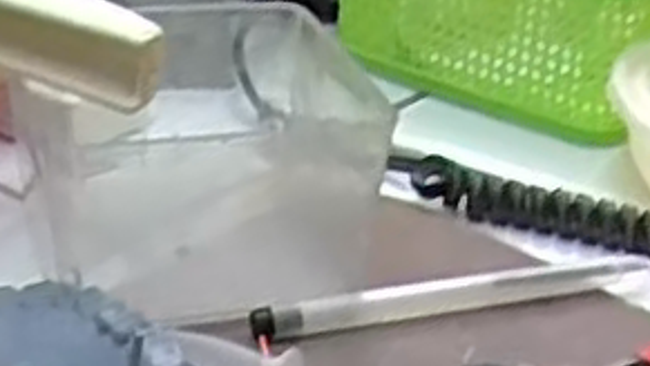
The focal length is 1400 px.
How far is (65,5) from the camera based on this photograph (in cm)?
38.9

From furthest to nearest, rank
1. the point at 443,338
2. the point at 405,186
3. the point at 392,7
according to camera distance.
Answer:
the point at 392,7 > the point at 405,186 > the point at 443,338

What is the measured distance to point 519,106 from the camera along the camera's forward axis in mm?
525

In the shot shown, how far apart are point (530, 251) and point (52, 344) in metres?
0.161

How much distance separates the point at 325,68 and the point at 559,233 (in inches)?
3.71

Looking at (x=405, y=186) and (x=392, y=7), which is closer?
(x=405, y=186)

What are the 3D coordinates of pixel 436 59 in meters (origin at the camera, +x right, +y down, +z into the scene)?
(0.043, -0.048, 0.536)

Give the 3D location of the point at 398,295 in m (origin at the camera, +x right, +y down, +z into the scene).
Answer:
(0.021, 0.033, 0.407)

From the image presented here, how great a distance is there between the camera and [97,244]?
42.7 cm

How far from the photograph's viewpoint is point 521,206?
458mm

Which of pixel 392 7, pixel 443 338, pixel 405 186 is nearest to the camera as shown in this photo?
pixel 443 338

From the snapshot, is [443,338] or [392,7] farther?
[392,7]

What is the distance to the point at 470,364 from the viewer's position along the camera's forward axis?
38.1 centimetres

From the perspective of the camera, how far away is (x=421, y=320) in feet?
1.341

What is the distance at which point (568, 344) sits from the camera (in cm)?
40.2

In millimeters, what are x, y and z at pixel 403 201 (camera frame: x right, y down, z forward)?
(26, 6, 465)

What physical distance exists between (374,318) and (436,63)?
159 mm

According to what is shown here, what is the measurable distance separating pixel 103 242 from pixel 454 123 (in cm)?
20.8

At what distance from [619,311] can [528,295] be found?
29mm

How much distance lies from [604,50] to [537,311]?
0.121 m

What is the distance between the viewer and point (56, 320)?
364mm

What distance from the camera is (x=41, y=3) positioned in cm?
39.2
